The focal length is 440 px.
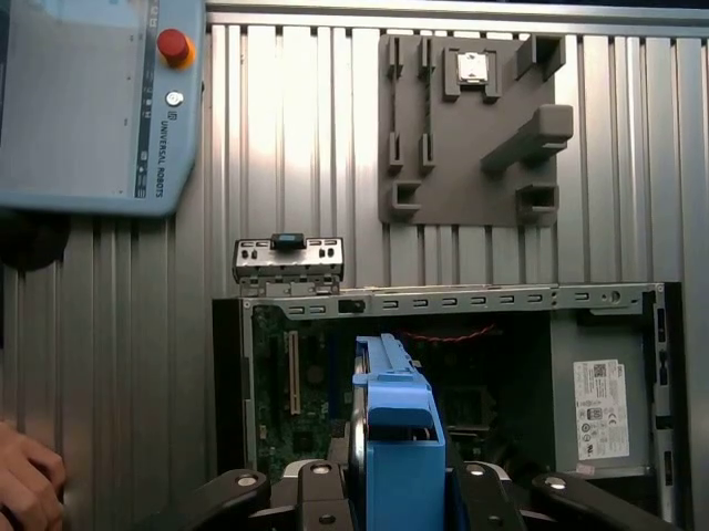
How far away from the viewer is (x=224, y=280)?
0.482m

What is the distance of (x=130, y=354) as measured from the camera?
1.550ft

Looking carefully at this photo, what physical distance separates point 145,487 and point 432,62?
1.857 feet

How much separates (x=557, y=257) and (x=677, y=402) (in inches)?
8.21

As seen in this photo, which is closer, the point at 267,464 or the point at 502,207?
the point at 267,464

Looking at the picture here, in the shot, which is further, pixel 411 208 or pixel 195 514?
pixel 411 208

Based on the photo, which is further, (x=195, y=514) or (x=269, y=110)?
(x=269, y=110)

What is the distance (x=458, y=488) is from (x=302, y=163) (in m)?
0.431

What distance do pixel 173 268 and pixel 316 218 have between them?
0.166 m

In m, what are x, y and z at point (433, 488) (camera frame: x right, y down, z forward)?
(0.021, 0.056, 0.113)

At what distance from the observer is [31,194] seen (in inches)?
17.27

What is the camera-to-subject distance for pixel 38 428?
465 mm

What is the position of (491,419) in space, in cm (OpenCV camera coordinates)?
(14.4, 15.6, 45.9)

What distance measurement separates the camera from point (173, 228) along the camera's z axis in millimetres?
481

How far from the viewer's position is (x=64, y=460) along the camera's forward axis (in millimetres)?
466

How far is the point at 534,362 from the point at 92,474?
0.468 meters

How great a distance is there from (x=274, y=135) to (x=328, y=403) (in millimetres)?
301

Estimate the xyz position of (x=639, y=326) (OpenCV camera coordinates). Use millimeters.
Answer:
(228, 45, 347)

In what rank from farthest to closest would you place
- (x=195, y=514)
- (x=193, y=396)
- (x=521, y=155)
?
(x=193, y=396), (x=521, y=155), (x=195, y=514)

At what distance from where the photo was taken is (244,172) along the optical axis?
0.487 metres

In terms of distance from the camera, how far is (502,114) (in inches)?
19.84

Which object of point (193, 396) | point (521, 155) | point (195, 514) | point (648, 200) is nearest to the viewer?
point (195, 514)

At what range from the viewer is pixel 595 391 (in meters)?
0.346
